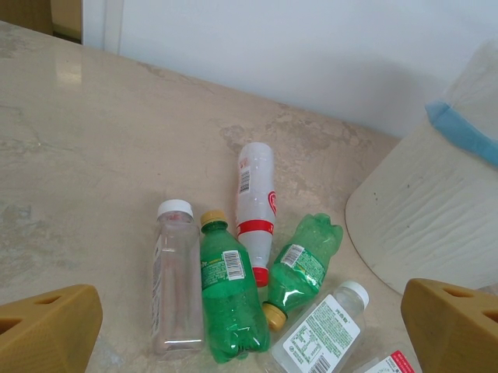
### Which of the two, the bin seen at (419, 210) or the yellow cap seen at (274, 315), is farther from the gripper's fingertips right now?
The bin.

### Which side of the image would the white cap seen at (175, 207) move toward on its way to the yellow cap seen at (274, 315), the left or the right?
Right.

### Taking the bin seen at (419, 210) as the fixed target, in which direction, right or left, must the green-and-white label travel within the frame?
Right.

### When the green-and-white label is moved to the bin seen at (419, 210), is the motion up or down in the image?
Up.

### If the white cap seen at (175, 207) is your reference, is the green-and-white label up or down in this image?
Down.

